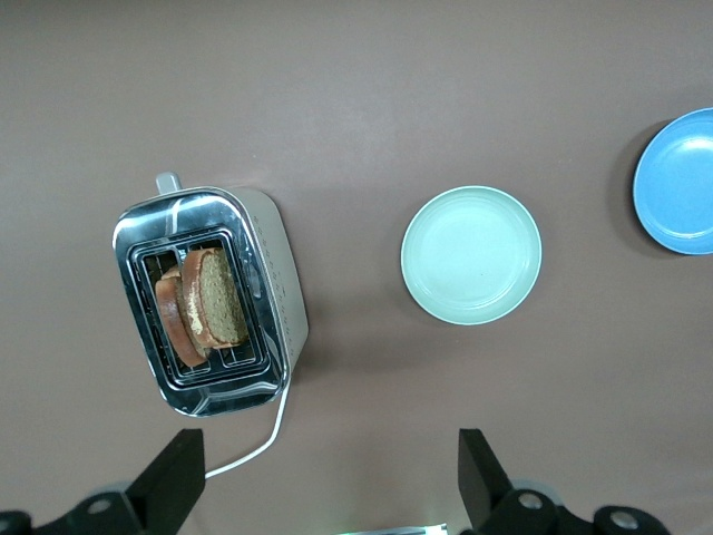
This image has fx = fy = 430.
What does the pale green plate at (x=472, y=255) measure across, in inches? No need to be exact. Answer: 8 inches.
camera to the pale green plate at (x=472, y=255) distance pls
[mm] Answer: 626 millimetres.
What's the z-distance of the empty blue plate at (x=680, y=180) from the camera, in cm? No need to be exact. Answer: 60 centimetres.
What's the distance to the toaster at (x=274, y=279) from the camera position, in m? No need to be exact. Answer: 0.49 metres.
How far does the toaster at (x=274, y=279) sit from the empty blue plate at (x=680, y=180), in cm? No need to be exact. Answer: 57 centimetres.
